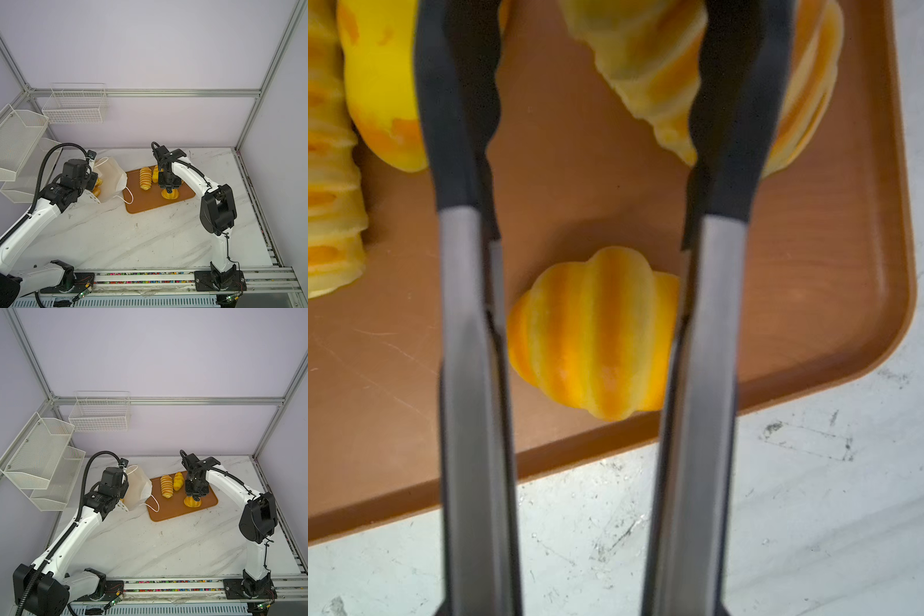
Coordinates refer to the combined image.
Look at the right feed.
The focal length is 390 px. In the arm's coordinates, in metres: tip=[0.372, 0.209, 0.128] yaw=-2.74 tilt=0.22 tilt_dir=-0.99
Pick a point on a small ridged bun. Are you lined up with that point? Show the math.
Small ridged bun: pixel (592, 333)
Where the gripper would land: (580, 385)
Error right in the picture ≈ 0.005 m
Error up in the picture ≈ 0.038 m
Picture right, in the arm's axes = (cos(yaw), sin(yaw)) = (cos(-2.74), sin(-2.74)) = (-0.920, -0.391)
Picture up, in the arm's axes = (-sin(yaw), cos(yaw)) = (0.391, -0.920)
Move = error right * picture right + error up * picture up = 0.005 * (-0.920, -0.391) + 0.038 * (0.391, -0.920) = (0.010, -0.037) m
Target = tip + move = (0.372, 0.209) + (0.010, -0.037) = (0.382, 0.172) m
Length of the move = sqrt(0.010^2 + (-0.037)^2) = 0.038 m
Lined up (within 0.02 m)? 0.038 >= 0.02, so no
